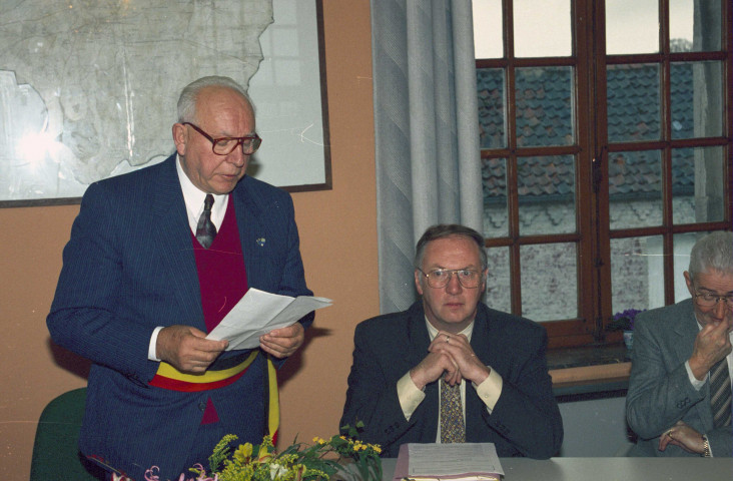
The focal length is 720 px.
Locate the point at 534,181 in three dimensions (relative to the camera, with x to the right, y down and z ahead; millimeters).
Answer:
(872, -305, 3723)

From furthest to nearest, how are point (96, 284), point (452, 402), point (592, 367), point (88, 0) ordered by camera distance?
point (592, 367) → point (88, 0) → point (452, 402) → point (96, 284)

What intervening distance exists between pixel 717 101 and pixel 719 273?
1.85 metres

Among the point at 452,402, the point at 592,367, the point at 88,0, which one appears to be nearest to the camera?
the point at 452,402

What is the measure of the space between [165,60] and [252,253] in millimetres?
1221

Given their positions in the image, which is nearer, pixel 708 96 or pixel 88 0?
pixel 88 0

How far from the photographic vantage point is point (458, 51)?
3.26 m

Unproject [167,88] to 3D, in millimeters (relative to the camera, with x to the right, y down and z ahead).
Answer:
(-829, -633, 2986)

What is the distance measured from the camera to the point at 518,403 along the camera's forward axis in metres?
2.10

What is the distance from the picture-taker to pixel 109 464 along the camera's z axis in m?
2.00

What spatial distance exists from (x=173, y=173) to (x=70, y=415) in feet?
2.69

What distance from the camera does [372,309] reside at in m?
3.34

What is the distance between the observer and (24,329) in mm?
2896

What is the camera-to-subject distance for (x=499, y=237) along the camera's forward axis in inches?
145

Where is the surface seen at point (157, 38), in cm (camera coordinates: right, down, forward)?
(-86, -83, 296)

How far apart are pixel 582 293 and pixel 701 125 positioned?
1.13m

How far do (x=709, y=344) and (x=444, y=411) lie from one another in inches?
35.3

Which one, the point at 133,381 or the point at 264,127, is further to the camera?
the point at 264,127

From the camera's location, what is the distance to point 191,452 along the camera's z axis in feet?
6.59

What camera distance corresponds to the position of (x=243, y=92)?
211 cm

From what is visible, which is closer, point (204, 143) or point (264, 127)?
point (204, 143)

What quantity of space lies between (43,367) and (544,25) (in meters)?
2.85

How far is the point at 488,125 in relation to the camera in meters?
3.69
